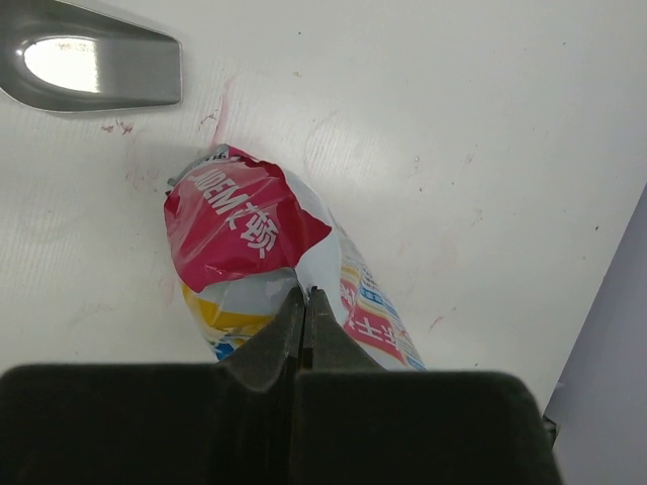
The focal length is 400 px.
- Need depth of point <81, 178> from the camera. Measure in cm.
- 35.7 cm.
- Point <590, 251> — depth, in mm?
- 672 mm.
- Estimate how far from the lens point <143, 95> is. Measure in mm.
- 354 mm.
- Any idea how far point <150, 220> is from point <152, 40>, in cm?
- 16.3 cm.
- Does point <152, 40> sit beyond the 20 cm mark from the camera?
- Yes.
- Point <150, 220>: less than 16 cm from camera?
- No.
